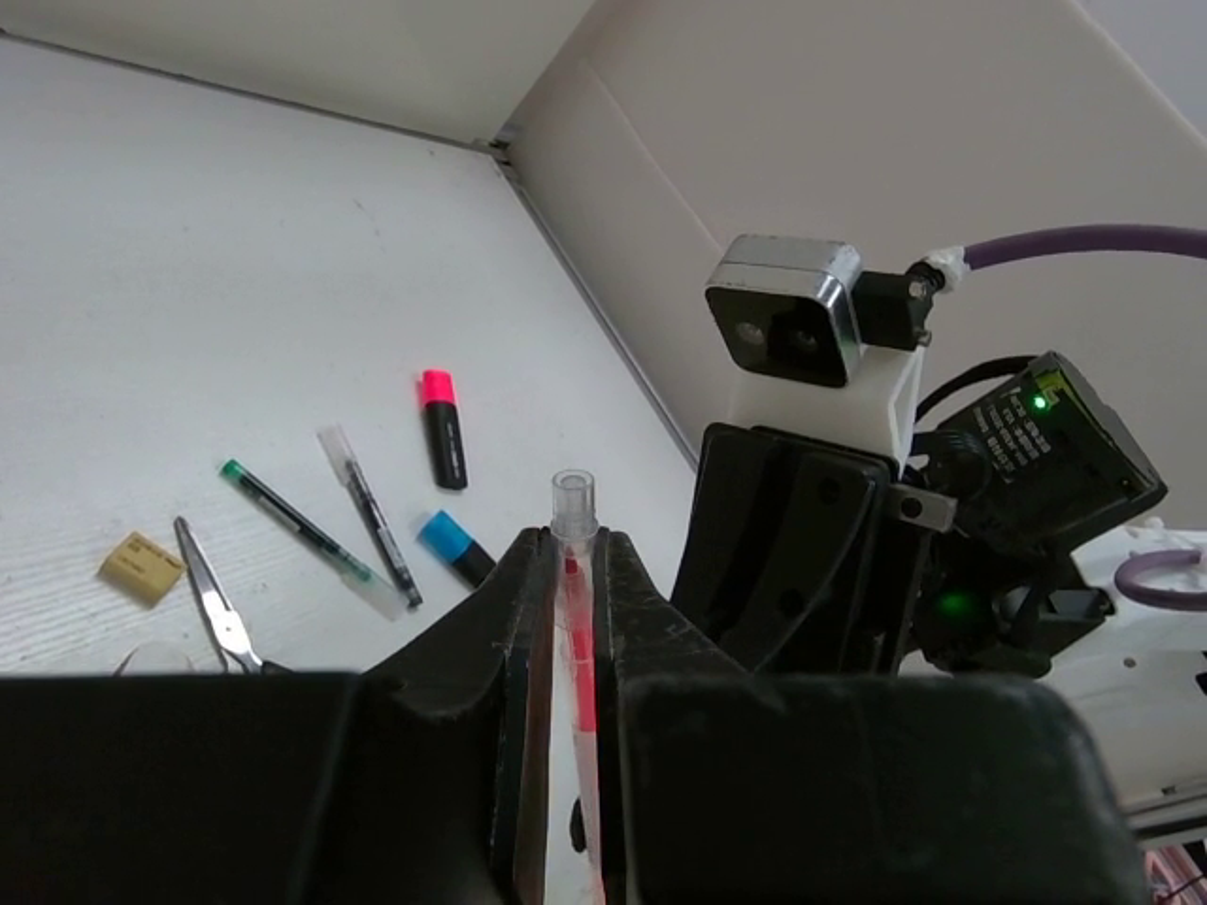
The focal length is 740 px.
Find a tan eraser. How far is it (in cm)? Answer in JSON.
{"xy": [140, 566], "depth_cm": 37.7}
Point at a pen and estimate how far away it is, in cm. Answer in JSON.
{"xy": [332, 438], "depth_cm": 51.9}
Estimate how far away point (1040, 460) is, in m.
0.248
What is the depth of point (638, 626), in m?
0.092
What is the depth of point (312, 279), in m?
0.587
